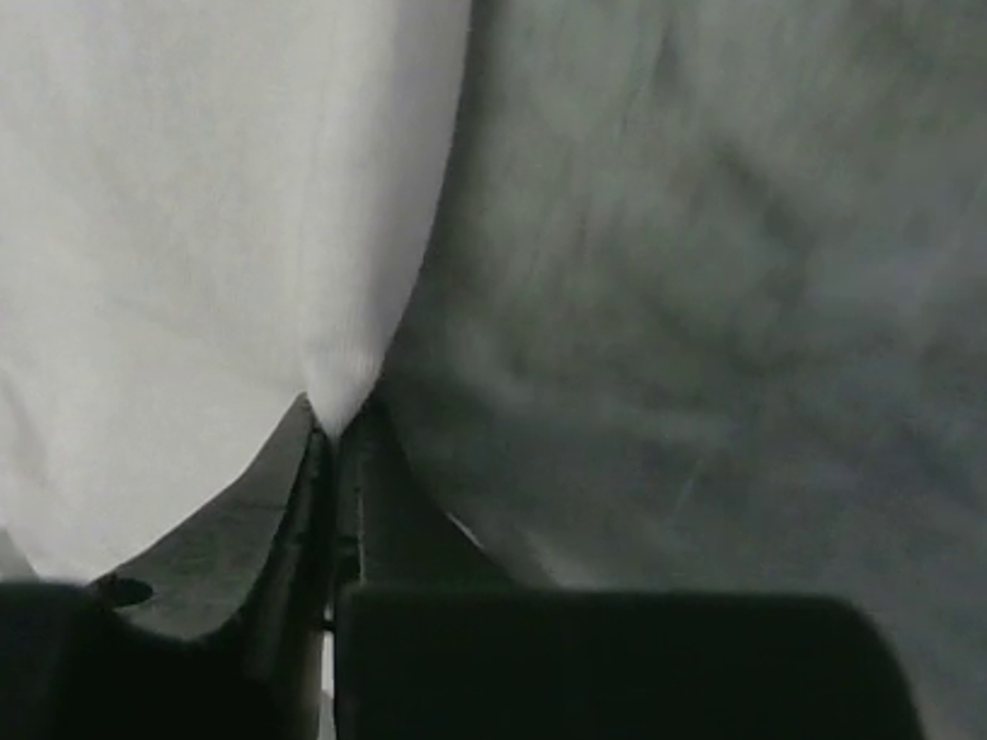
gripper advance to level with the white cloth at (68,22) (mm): 36
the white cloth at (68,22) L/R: left
